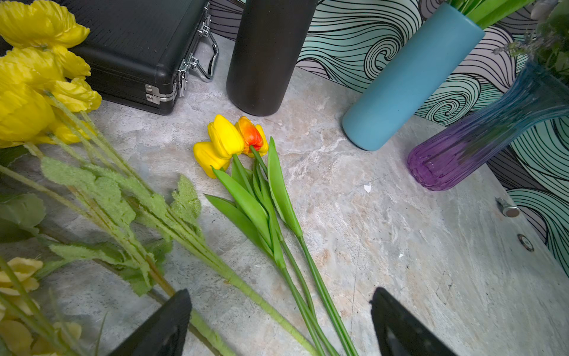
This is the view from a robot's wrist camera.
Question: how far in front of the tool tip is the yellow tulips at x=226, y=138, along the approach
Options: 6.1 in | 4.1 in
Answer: 6.1 in

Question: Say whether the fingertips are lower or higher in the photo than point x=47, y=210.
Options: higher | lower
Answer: lower

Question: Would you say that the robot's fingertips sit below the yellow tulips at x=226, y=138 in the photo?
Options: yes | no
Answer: yes

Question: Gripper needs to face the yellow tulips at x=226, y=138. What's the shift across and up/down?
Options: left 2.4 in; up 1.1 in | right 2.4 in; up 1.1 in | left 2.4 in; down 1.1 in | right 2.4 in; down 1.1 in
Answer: left 2.4 in; up 1.1 in

